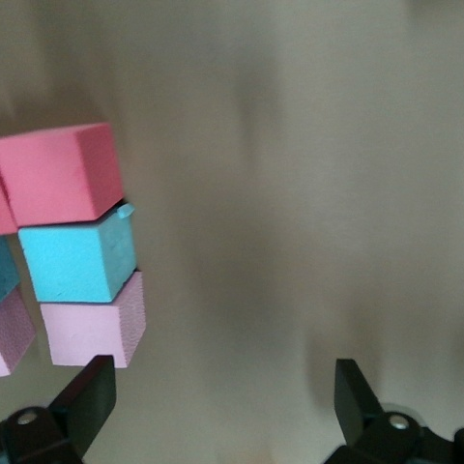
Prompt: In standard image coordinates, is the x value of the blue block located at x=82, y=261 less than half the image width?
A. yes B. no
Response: A

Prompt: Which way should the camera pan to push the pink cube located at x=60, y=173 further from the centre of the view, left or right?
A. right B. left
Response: A

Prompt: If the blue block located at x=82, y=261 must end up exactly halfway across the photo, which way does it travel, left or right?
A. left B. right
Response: B

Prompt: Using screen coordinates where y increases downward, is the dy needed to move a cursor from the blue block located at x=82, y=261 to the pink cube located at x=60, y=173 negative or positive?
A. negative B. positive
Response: A

